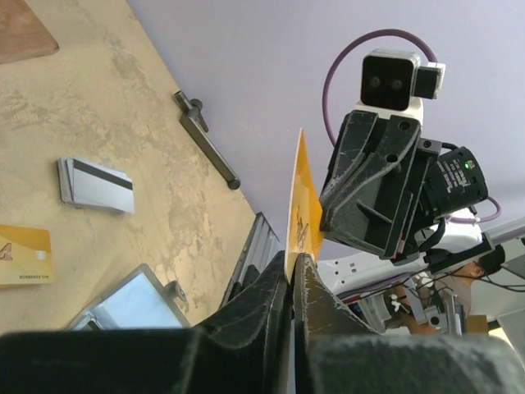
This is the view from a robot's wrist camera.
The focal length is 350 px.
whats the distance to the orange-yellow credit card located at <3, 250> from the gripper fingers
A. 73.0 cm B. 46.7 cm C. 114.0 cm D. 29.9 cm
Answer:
D
